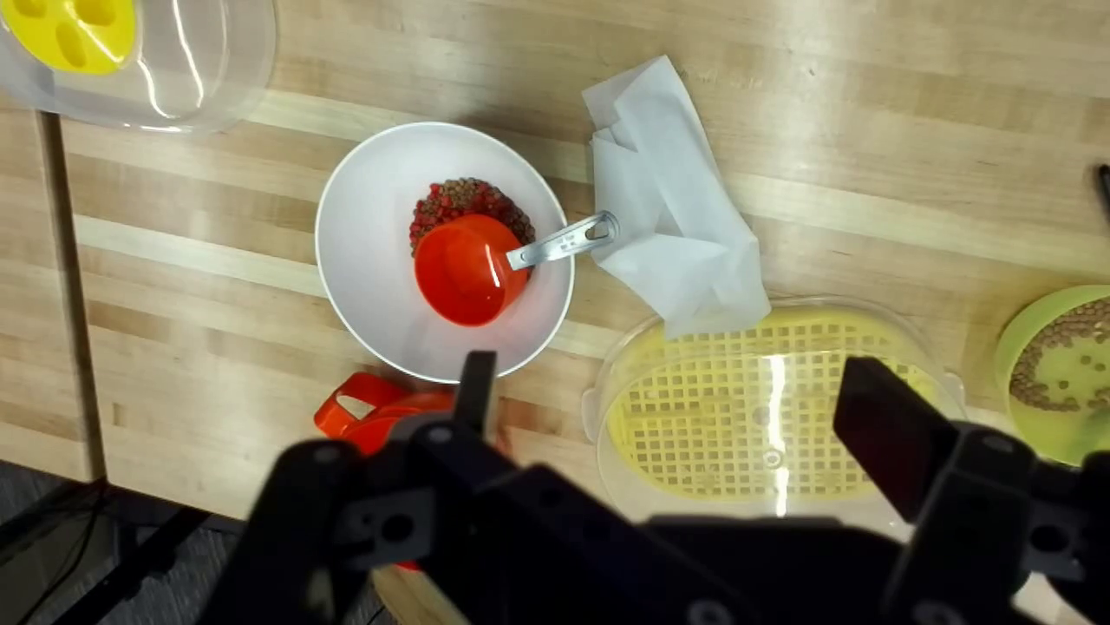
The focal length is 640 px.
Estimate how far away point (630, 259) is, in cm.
44.7
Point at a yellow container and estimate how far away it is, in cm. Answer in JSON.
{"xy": [1065, 430], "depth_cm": 44.3}
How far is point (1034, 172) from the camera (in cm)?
39.4
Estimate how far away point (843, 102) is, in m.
0.400
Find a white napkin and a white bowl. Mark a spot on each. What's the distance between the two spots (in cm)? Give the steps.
White napkin: at (683, 253), depth ≈ 42.6 cm
White bowl: at (418, 154), depth ≈ 42.5 cm
Difference across the image ≈ 18.9 cm
Depth difference = 42.6 − 42.5 = 0.1 cm
Straight-line distance = √(difference across the image² + depth difference²) = √(18.9² + 0.1²) = 18.9 cm
